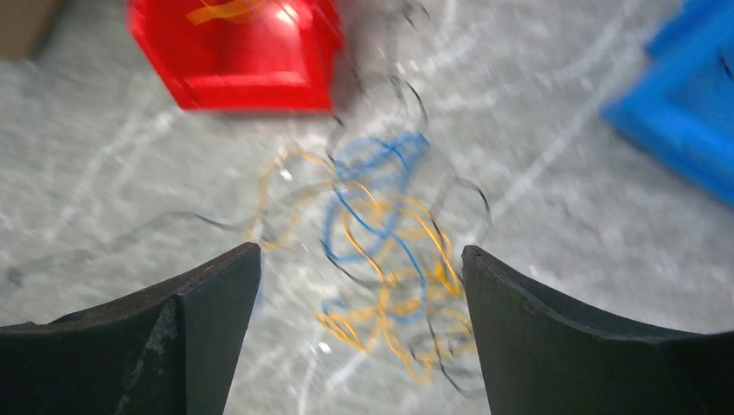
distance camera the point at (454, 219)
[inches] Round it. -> 11
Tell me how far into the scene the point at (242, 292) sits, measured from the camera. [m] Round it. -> 0.13
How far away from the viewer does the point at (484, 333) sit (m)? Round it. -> 0.12
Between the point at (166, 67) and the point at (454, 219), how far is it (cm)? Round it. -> 23
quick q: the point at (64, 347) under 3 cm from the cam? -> No
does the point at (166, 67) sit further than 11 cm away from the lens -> Yes
